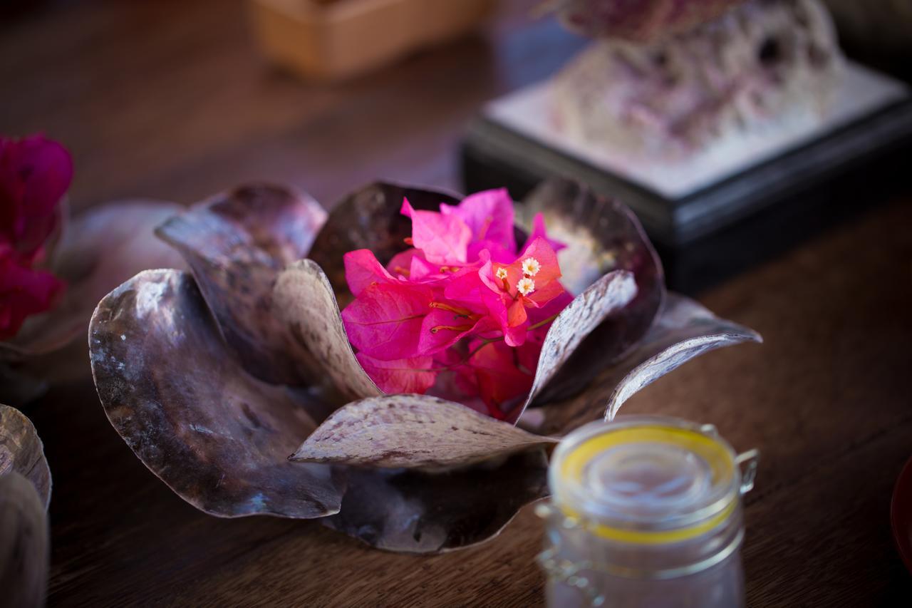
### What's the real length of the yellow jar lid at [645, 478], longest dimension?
About 0.059m, I think.

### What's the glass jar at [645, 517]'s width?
Probably around 0.067m.

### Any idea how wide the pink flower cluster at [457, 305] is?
roughly 0.087m

